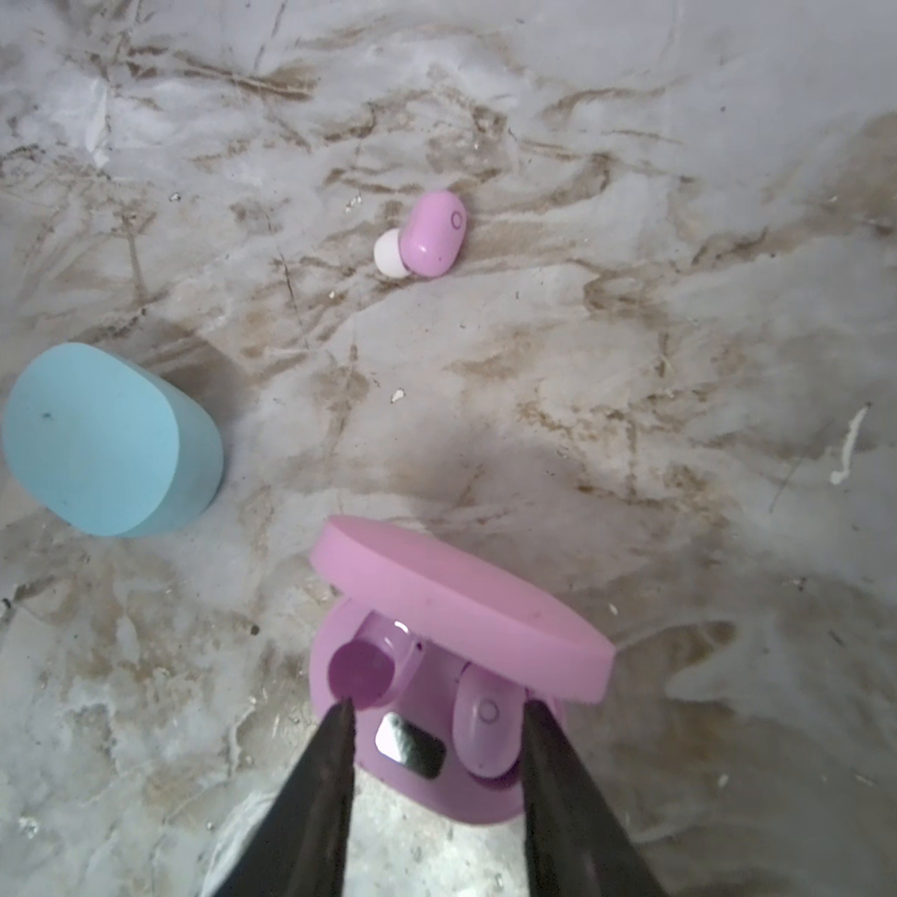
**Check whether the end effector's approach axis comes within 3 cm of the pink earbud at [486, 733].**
yes

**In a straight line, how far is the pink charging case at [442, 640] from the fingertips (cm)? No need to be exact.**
The gap is 3 cm.

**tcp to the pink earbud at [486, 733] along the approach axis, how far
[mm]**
Looks like 6 mm.

